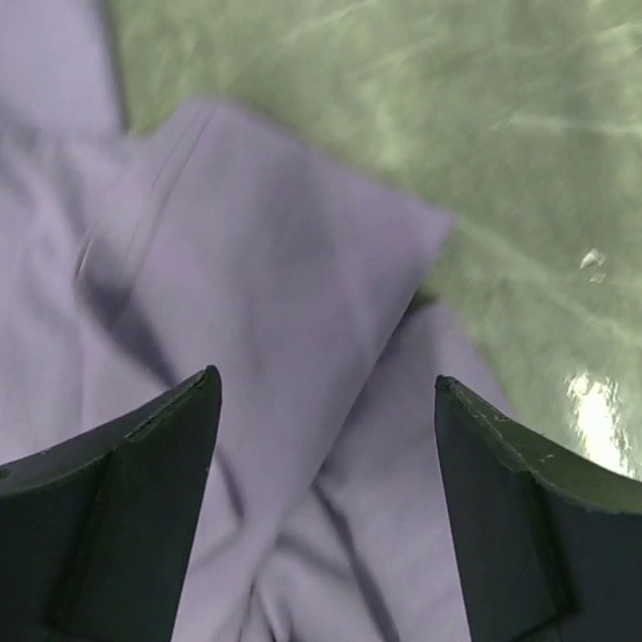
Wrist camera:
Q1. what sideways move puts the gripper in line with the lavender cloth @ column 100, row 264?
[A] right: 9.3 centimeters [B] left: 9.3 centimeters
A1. B

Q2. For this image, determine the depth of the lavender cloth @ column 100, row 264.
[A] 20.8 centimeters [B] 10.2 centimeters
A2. A

